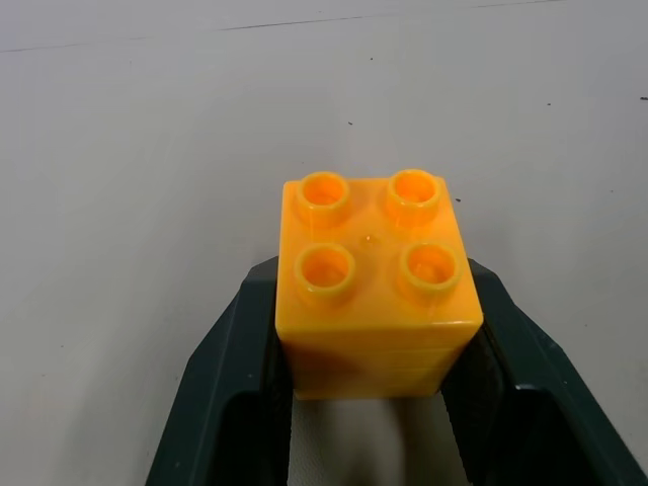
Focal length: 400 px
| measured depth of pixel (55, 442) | 8 cm. |
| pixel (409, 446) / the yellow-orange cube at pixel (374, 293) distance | 4 cm. |
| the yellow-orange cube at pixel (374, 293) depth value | 7 cm. |
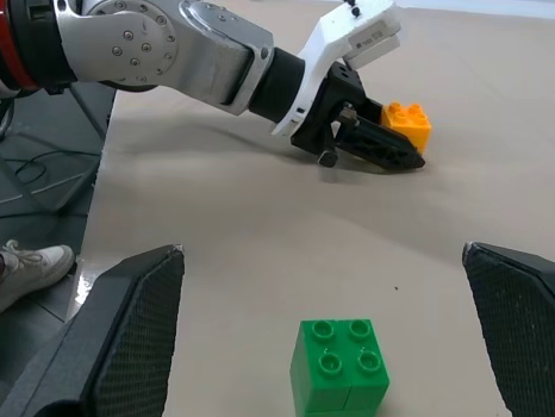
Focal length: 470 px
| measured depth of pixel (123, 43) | 27 cm. |
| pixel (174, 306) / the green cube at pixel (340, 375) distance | 11 cm. |
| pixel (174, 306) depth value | 9 cm. |
